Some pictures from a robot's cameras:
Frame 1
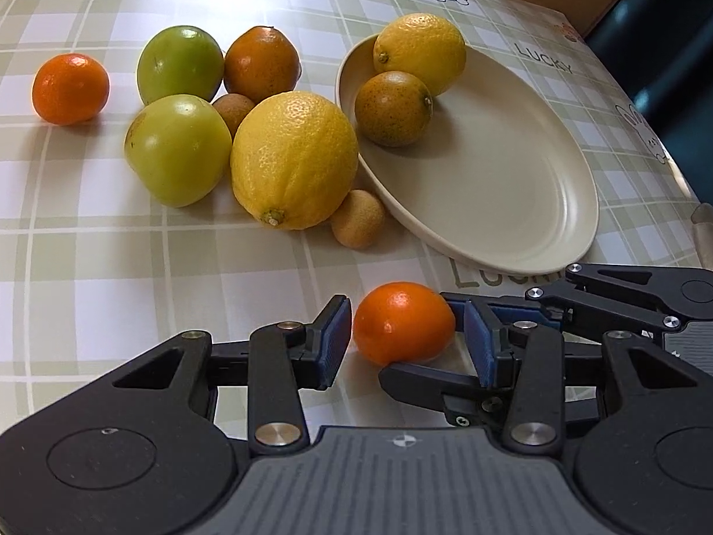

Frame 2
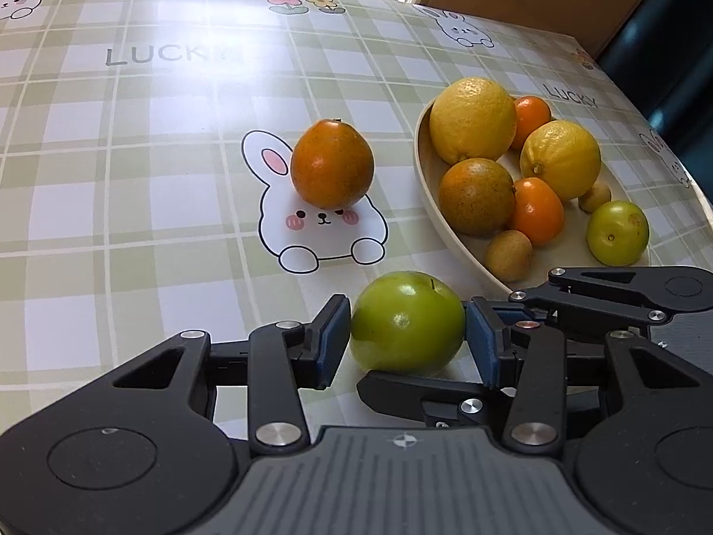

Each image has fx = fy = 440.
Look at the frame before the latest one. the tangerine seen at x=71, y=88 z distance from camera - 149 mm
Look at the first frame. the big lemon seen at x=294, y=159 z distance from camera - 160 mm
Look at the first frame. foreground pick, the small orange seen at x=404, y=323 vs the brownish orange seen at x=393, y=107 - the small orange
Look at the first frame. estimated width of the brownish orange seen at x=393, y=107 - 43 mm
